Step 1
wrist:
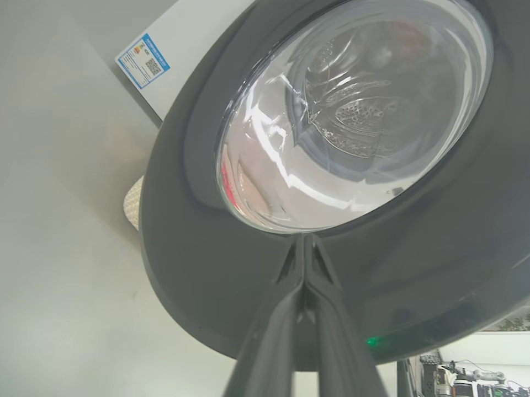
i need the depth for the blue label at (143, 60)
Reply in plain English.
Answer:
Roughly 53.6 centimetres.
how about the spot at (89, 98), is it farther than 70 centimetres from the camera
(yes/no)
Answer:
No
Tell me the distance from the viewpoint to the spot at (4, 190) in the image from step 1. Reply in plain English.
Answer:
Close to 40.7 centimetres.
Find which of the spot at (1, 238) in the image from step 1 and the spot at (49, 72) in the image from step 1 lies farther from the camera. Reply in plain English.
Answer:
I think the spot at (49, 72) in the image from step 1.
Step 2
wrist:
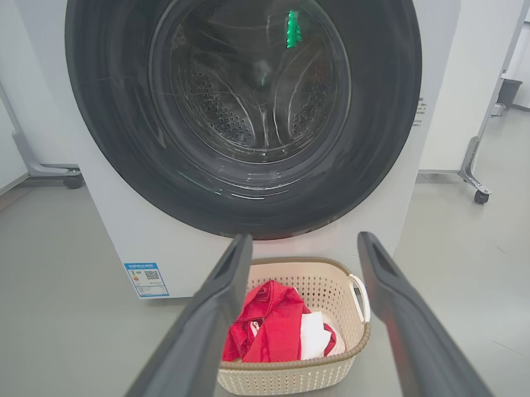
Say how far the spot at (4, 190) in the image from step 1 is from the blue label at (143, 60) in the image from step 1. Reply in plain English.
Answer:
It's about 30.9 centimetres.
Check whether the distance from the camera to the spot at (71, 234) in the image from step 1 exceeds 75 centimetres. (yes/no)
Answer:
No
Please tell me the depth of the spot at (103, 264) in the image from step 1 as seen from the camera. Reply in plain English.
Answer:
Its depth is about 49.7 centimetres.
